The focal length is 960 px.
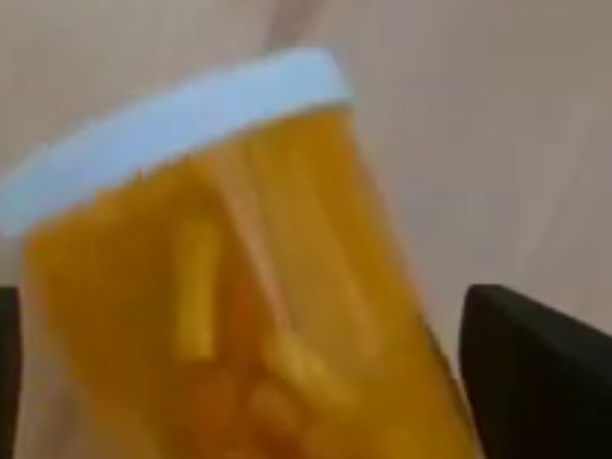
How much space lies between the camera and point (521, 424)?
0.321ft

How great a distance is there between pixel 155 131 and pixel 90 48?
0.157 ft

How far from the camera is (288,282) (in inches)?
3.92

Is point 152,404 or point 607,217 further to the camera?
point 607,217

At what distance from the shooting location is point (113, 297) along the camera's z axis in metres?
0.098

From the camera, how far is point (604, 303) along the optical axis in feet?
0.501

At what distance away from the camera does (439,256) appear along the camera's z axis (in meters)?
0.147

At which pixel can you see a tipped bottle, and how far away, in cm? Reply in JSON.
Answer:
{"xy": [255, 377], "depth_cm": 9.9}

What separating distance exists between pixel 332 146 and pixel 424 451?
33 mm

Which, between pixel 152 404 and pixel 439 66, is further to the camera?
pixel 439 66

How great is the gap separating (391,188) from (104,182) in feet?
0.200

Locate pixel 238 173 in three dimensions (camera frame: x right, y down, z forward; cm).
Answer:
(-0.7, -0.6, 9.8)

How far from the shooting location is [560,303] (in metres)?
0.151

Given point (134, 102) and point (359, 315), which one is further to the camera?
point (134, 102)

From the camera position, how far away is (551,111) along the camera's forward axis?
15.6cm

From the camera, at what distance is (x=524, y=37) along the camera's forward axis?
0.157 m

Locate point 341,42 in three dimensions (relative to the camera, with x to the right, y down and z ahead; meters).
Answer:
(0.005, -0.029, 0.149)

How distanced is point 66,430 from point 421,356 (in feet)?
0.166
